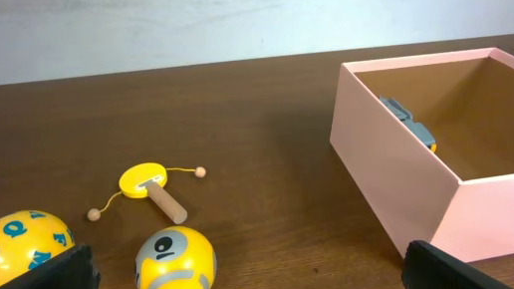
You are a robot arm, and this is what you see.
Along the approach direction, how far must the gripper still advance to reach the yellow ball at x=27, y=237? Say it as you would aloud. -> ten centimetres
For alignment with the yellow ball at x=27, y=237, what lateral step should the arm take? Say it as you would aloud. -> left sixteen centimetres
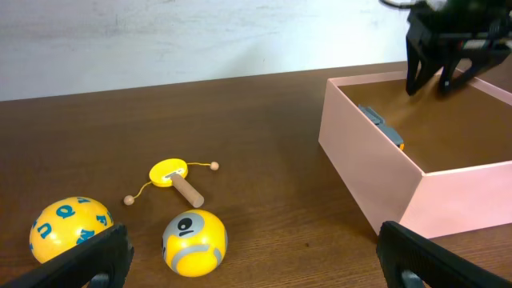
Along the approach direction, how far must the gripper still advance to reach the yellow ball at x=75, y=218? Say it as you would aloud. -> ten centimetres
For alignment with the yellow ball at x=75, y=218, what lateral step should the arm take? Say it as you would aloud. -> left sixteen centimetres
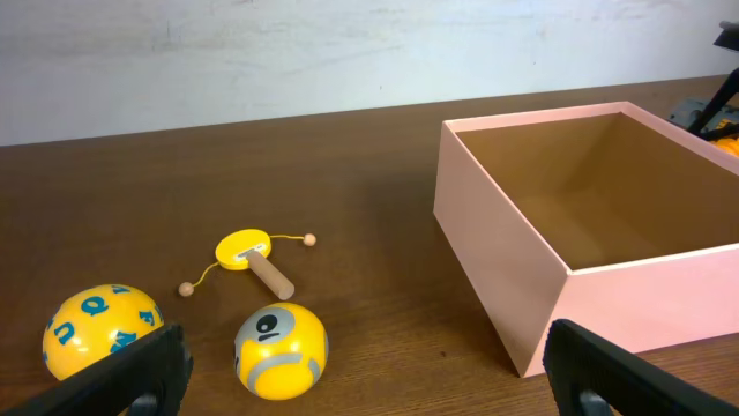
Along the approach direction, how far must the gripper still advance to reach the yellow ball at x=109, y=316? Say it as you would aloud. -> ten centimetres
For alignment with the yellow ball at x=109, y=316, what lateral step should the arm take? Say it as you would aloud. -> left sixteen centimetres
